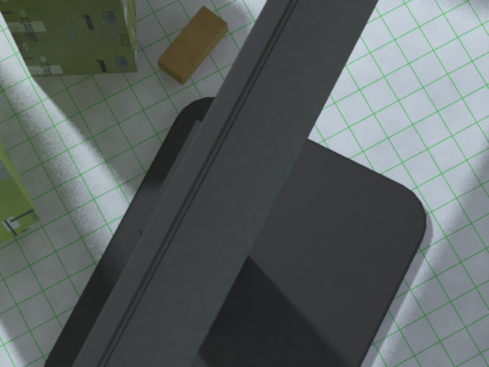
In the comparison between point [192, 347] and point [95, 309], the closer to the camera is point [192, 347].
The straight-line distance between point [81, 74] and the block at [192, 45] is 74 millimeters.
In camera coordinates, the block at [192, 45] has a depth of 955 millimeters.
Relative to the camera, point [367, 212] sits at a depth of 937 millimeters.
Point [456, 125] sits 959 millimeters from the camera.
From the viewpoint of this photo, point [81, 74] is 966 millimeters away.
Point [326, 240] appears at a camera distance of 933 millimeters.
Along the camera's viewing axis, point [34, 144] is 958 millimeters out.
